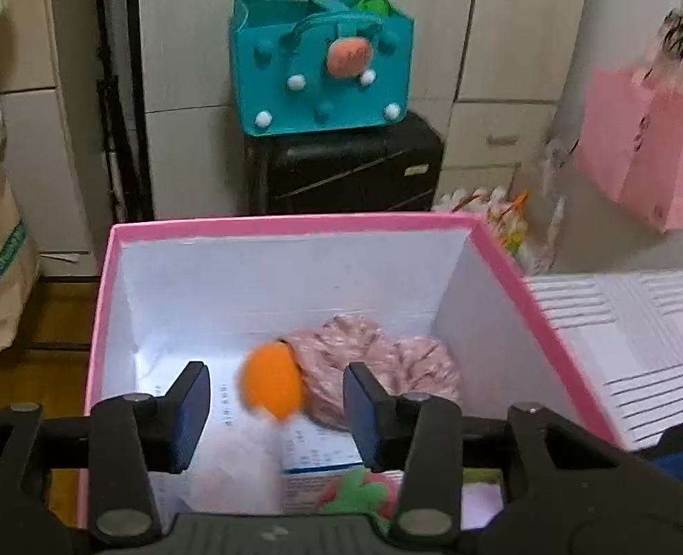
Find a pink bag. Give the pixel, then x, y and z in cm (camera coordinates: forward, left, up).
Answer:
(639, 146), at (91.6, -63.0, 25.8)

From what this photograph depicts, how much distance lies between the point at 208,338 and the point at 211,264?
5.9cm

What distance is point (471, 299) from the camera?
298mm

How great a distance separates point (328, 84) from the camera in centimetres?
79.1

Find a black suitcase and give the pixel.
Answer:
(343, 167)

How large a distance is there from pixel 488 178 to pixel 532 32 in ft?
1.35

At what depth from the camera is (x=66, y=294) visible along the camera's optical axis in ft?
3.87

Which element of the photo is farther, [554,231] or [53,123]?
[554,231]

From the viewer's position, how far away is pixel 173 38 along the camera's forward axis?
0.82 metres

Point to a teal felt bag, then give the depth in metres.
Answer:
(323, 71), 0.776 metres

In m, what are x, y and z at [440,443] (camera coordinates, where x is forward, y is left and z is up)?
(0.092, -0.019, -0.031)

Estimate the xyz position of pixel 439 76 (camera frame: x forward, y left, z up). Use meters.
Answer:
(1.065, -0.226, 0.438)

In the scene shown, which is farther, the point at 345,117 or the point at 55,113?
the point at 55,113

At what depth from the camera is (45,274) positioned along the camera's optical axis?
118.3 centimetres

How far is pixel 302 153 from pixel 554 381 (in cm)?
67.4

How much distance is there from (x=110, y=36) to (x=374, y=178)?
25.97 inches

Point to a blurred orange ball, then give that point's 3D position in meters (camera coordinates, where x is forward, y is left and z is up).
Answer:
(270, 388), at (0.269, 0.037, -0.060)

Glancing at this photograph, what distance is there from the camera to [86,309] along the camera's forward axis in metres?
1.16

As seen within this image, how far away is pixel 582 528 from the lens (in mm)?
56

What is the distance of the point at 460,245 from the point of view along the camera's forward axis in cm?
30.0

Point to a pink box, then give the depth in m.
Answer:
[299, 227], 0.269 m

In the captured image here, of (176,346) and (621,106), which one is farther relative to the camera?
(621,106)
